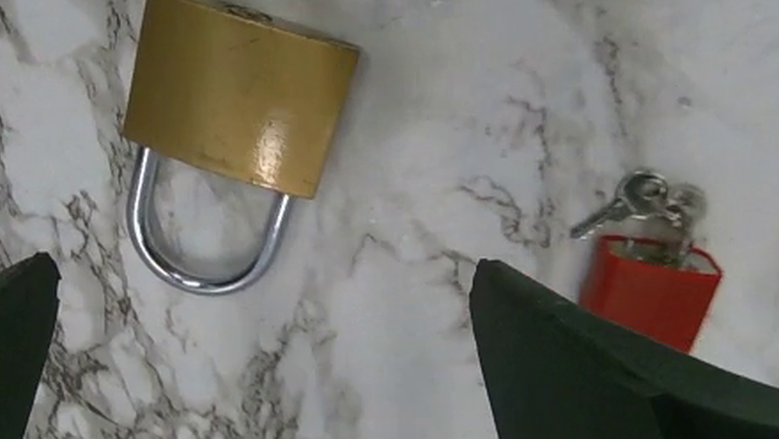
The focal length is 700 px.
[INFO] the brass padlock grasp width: 6 centimetres.
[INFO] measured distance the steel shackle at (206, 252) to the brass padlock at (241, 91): 7 centimetres.
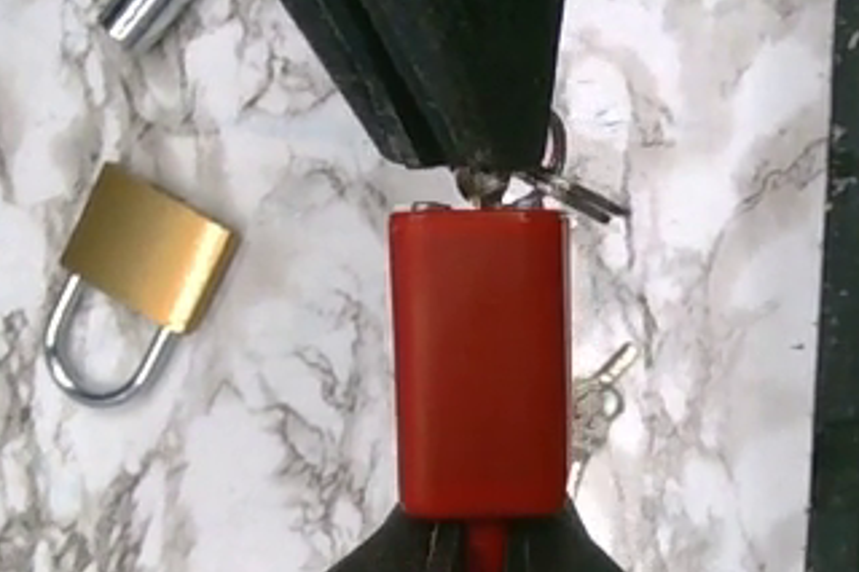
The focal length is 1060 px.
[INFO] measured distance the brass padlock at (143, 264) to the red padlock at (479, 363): 38 centimetres.
